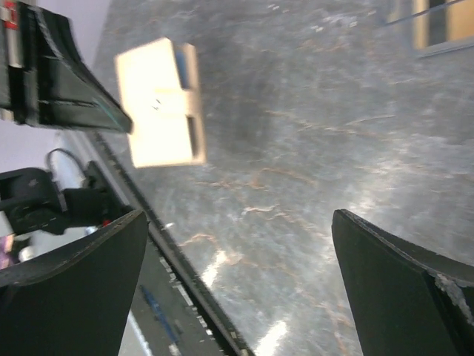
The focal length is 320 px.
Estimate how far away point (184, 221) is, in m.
0.397
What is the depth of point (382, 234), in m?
0.108
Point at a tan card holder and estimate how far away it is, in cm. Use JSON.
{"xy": [157, 67], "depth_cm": 27.5}
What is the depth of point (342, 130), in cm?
26.0
